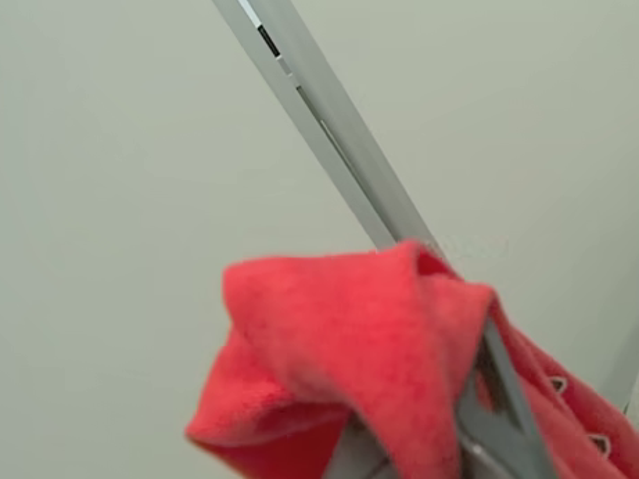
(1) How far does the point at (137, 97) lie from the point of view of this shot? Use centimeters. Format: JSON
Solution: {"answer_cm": 64.4}
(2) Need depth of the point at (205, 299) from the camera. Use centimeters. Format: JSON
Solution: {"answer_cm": 64.5}
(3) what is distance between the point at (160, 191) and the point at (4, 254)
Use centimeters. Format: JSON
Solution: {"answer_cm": 14.0}
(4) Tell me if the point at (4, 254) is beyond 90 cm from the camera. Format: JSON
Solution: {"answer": false}
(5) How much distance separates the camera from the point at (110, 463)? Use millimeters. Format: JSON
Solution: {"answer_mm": 574}
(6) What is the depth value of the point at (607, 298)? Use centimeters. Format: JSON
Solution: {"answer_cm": 100.2}
